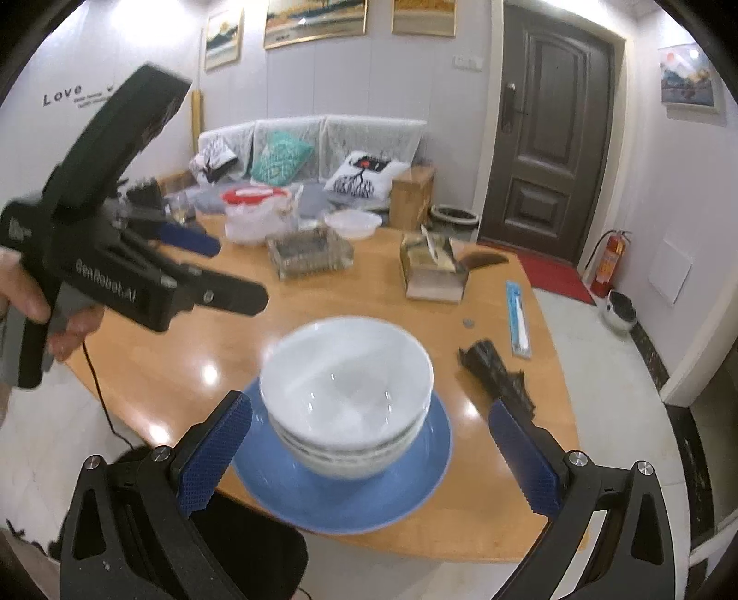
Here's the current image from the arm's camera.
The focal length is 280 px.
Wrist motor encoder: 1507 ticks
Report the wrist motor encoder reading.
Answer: 1507 ticks
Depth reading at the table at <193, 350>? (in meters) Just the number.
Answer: 0.37
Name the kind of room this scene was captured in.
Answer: A home living or dining area
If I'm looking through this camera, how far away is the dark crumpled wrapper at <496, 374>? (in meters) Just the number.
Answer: 0.33
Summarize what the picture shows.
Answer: Stacked white bowls sit on a blue plate at the edge of a wooden table between two gripper jaws, with a hand holding another black gripper at the left and a sofa and a dark door in the background.
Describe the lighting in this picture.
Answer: Bright indoor light, with reflections on the tabletop
